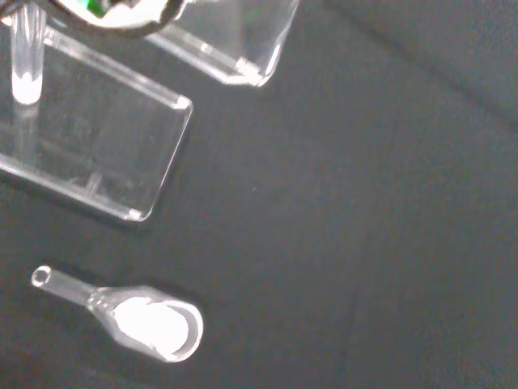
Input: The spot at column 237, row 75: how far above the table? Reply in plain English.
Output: Its height is 183 millimeters.
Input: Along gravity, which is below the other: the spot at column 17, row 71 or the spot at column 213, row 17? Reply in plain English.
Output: It's the spot at column 17, row 71.
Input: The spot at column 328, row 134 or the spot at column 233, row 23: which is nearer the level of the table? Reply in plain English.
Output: The spot at column 328, row 134 is lower.
